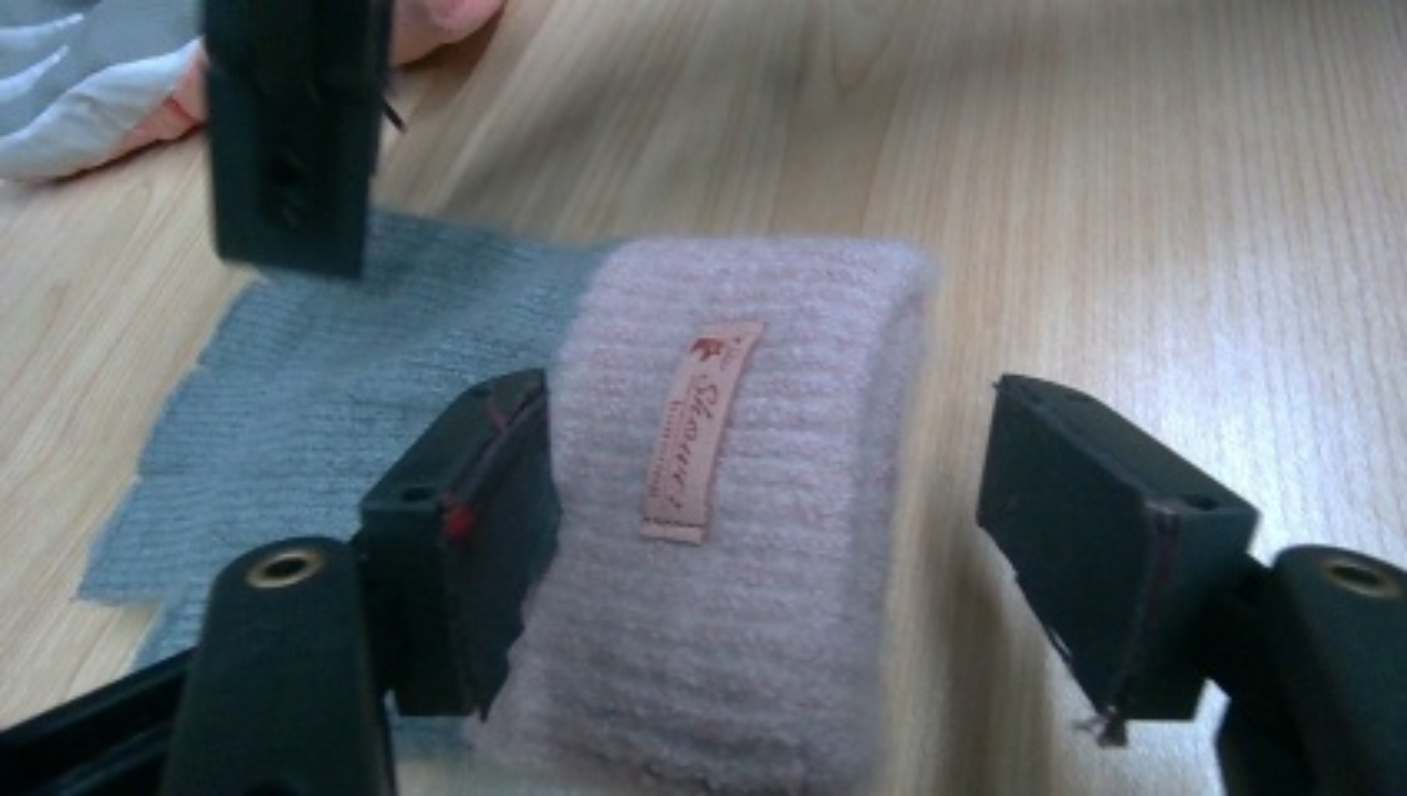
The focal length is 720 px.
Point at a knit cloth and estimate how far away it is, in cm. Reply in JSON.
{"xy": [691, 688], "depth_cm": 10.0}
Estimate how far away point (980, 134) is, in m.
0.155
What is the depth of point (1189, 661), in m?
0.070
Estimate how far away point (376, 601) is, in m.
0.068
